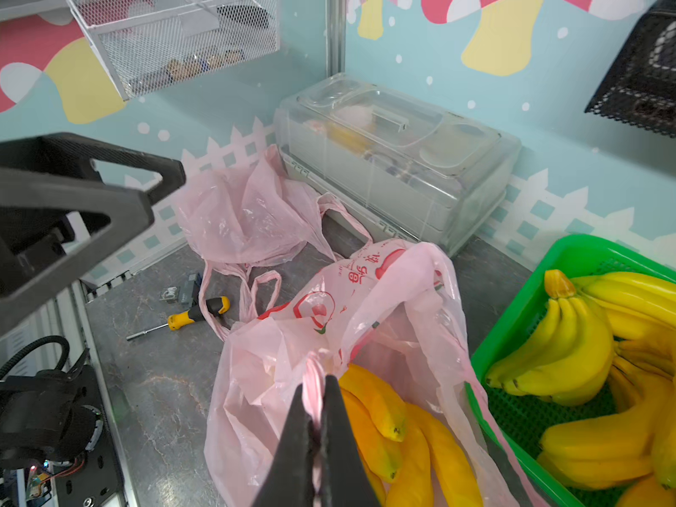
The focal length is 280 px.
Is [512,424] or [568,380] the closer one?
[568,380]

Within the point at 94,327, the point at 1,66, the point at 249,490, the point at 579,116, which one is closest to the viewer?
the point at 249,490

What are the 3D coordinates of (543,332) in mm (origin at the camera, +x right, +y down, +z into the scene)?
(307, 111, 465)

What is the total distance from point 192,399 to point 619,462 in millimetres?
534

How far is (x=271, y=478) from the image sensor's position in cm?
6.1

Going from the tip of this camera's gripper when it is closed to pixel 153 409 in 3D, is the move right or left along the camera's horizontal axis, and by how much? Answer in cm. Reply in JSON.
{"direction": "left", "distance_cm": 27.7}

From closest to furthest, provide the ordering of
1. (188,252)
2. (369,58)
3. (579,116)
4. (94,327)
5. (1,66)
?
(1,66) → (579,116) → (94,327) → (188,252) → (369,58)

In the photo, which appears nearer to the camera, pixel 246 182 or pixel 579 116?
pixel 579 116

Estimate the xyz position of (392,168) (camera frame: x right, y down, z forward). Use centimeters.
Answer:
(8.0, -12.2, 44.3)

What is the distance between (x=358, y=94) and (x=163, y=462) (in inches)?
25.90

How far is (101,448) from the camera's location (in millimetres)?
378

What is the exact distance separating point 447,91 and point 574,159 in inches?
9.46

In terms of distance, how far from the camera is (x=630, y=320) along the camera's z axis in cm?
44.3

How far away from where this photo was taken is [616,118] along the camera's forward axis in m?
0.296

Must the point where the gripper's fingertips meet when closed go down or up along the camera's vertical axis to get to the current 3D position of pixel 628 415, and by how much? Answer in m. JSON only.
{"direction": "down", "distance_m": 0.118}

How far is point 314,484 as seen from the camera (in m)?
0.068

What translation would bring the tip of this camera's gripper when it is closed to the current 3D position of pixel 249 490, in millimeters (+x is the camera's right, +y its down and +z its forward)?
(-70, 144, 150)

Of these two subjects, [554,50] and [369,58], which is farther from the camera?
[369,58]

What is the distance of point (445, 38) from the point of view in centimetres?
52.2

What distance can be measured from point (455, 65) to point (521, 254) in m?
0.376

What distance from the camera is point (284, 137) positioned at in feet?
1.953

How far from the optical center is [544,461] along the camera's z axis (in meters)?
0.360

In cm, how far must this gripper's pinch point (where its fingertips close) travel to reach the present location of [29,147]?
19.2

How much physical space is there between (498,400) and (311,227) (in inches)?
15.97

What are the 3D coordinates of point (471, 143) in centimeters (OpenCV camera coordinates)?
(20.1, -15.8, 45.2)

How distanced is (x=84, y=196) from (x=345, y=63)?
0.744 metres

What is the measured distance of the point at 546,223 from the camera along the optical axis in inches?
22.29
